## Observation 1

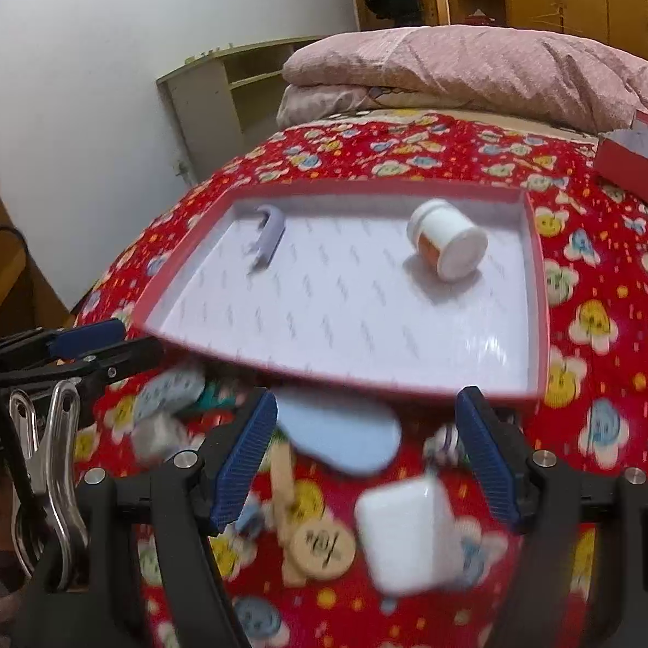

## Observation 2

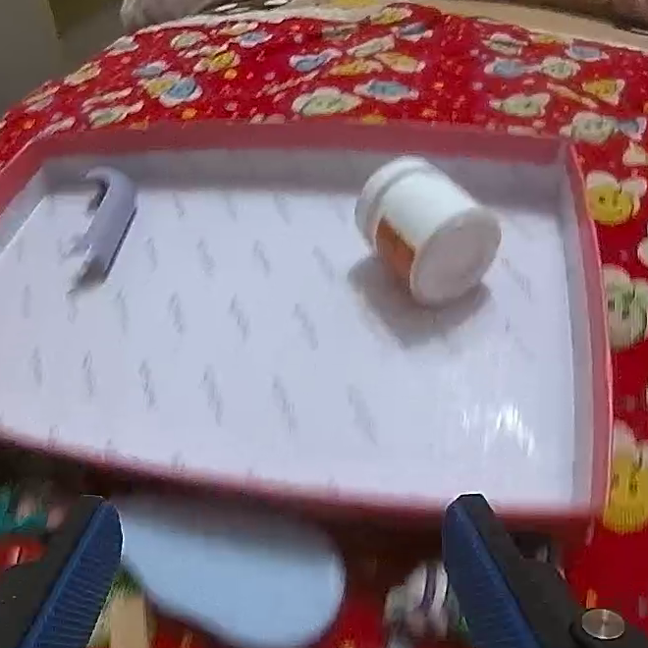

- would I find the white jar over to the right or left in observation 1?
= right
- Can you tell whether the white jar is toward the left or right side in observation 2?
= right
